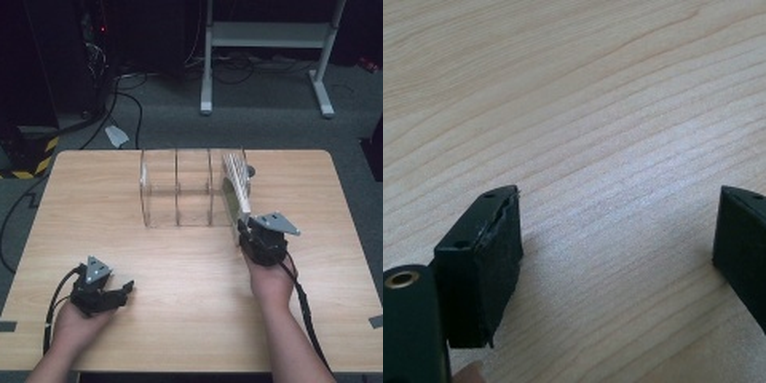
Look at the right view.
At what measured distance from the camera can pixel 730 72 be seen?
0.480ft

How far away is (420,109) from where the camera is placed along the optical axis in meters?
0.14

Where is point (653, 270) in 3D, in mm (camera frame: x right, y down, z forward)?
(24, 24, 104)

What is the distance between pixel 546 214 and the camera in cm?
11.5

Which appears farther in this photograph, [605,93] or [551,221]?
[605,93]

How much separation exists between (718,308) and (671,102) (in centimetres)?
8.0

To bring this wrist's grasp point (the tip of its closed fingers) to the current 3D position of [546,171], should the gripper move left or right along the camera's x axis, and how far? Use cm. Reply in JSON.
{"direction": "left", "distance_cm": 2.3}

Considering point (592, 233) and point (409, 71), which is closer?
point (592, 233)

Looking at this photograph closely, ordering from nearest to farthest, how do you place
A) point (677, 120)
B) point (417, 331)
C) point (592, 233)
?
point (417, 331)
point (592, 233)
point (677, 120)

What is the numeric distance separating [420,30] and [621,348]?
0.16 meters

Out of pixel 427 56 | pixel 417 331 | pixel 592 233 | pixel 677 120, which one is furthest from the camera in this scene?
pixel 427 56

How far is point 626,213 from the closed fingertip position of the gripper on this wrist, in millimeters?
4

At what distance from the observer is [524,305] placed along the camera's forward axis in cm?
10.0

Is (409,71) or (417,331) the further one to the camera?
(409,71)

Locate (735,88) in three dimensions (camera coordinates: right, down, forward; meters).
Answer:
(0.067, -0.043, 0.142)

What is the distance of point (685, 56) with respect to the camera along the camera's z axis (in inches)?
5.99

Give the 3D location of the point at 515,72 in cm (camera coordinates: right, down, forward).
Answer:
(-2.5, -5.1, 14.9)

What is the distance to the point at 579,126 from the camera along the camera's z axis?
0.13m

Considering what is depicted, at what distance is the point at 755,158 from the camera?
124 mm

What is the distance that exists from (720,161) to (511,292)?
85 millimetres

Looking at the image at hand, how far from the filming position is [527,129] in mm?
133

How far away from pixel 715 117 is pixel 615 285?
3.08 inches

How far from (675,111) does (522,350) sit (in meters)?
0.10

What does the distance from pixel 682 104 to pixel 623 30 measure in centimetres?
5.1

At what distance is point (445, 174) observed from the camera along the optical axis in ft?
0.41

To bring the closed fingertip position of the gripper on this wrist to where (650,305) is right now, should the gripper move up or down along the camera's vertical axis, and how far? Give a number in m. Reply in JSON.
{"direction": "down", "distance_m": 0.025}

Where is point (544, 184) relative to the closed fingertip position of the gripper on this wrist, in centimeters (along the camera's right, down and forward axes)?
(-2.3, -1.0, 0.7)
